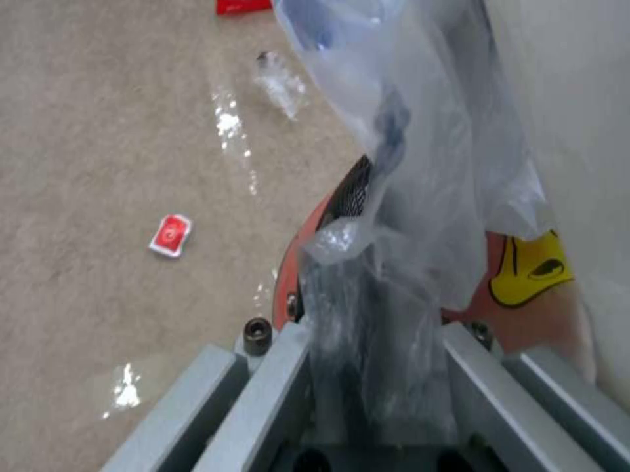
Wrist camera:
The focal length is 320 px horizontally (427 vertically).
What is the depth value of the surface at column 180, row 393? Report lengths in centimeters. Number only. 7.4
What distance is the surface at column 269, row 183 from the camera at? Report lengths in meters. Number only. 0.563
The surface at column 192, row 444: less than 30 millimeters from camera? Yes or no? No
